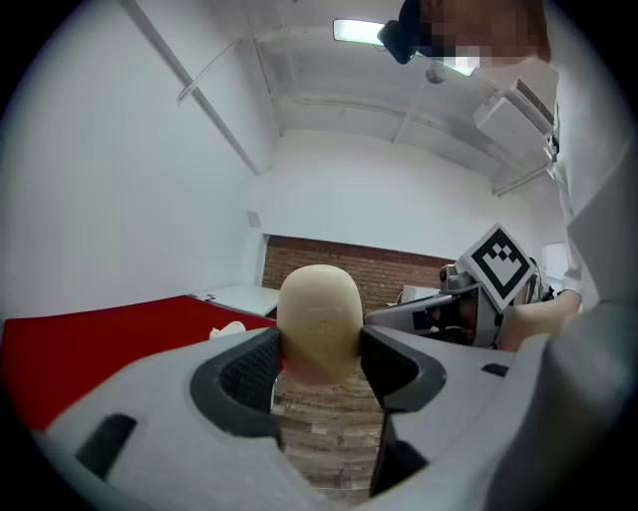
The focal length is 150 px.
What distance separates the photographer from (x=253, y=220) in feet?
5.92

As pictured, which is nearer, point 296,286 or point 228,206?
point 296,286

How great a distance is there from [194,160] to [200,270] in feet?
2.91

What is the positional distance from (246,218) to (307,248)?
0.89 m

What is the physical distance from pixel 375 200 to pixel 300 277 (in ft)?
7.00

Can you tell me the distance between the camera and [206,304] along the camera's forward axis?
2.895 feet

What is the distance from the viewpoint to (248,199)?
67.21 inches

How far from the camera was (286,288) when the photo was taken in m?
0.09

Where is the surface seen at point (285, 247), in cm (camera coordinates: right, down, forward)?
(-45.8, -11.9, 208.0)

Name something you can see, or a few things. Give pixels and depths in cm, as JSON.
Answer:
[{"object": "soap", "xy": [319, 314], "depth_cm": 8.0}]

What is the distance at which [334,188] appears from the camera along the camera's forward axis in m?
1.93

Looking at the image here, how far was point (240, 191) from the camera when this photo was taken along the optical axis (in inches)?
59.30

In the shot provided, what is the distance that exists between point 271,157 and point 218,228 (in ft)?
4.61

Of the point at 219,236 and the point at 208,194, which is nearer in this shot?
the point at 208,194

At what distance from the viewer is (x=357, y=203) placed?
6.282 ft

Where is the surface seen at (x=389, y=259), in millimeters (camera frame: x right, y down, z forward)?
(1007, 64, 2019)

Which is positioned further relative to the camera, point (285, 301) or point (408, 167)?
point (408, 167)

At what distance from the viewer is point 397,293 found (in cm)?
197.2
